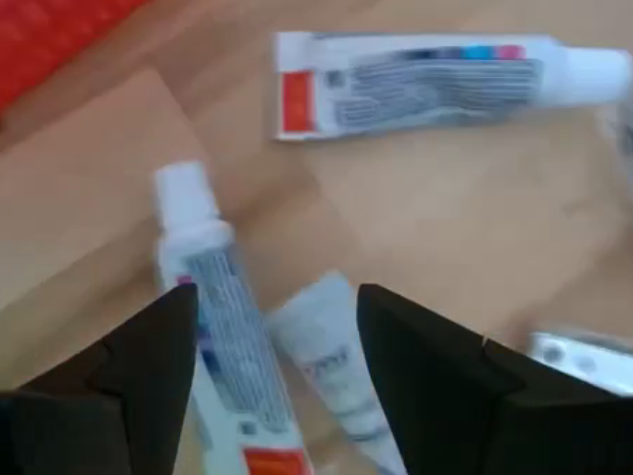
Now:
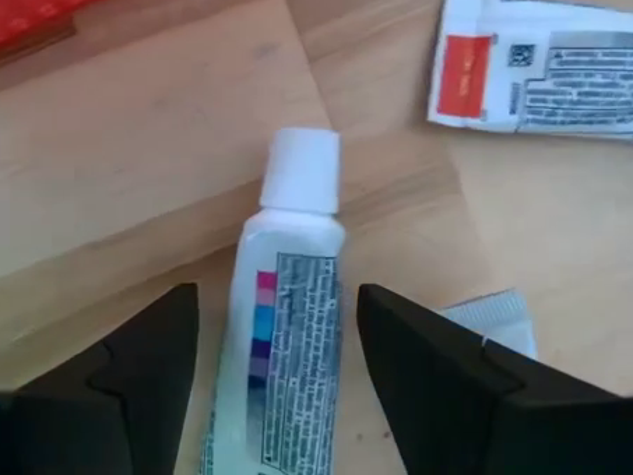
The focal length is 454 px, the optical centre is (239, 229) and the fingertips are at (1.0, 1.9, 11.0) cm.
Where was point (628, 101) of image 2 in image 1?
[415, 97]
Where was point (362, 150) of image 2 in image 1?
[238, 169]
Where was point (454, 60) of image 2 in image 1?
[290, 90]
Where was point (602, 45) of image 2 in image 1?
[386, 62]
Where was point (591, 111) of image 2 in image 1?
[392, 109]
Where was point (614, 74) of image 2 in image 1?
[398, 81]
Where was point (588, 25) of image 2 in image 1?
[374, 50]
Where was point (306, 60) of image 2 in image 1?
[182, 111]
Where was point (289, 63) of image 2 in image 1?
[169, 116]
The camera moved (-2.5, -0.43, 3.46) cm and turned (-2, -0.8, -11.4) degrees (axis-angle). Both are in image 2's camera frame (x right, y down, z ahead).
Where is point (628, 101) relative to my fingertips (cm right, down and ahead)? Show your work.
In image 1: (415, 97)
Lens distortion: small
Corrected for the turn = (415, 97) rotated by (2, 0.8, 11.4) degrees = (449, 118)
Shift in x = 449 - 628 = -179 px
Pixels from centre = 449 - 239 = 210 px
Depth = (focal length * move right - pixels from centre * move ahead) / shift = (454 * (-2.5) - 210 * 3.46) / (-179) = (-1135 - 726.6) / (-179) = -1861.6 / (-179) = 10.4 cm
Right of the camera = (x - centre x) * depth / focal length = (628 - 239) * 10.4 / 454 = 8.9 cm
Down from the camera = (y - centre y) * depth / focal length = (101 - 229) * 10.4 / 454 = -2.9 cm
Offset = (right, down, depth) - fingertips = (8.9, -2.9, 10.4) - (1.0, 1.9, 11.0) = (7.9, -4.8, -0.6) cm
Between the fingers? no
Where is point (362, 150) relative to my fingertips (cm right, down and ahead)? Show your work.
In image 1: (238, 169)
Lens distortion: small
Corrected for the turn = (238, 169) rotated by (2, 0.8, 11.4) degrees = (258, 155)
Shift in x = 258 - 362 = -104 px
Pixels from centre = 258 - 239 = 19 px
Depth = (focal length * move right - pixels from centre * move ahead) / shift = (454 * (-2.5) - 19 * 3.46) / (-104) = (-1135 - 65.74) / (-104) = -1200.74 / (-104) = 11.5 cm
Right of the camera = (x - centre x) * depth / focal length = (362 - 239) * 11.5 / 454 = 3.1 cm
Down from the camera = (y - centre y) * depth / focal length = (150 - 229) * 11.5 / 454 = -2.0 cm
Offset = (right, down, depth) - fingertips = (3.1, -2.0, 11.5) - (1.0, 1.9, 11.0) = (2.1, -3.9, 0.5) cm
Between the fingers? no
